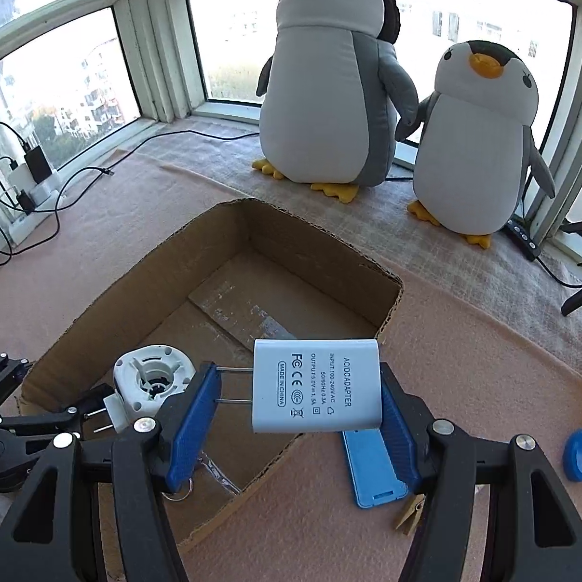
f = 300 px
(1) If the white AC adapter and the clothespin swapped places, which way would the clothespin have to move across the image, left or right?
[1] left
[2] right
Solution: [1]
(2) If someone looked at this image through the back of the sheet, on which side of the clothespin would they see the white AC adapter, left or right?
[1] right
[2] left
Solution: [1]
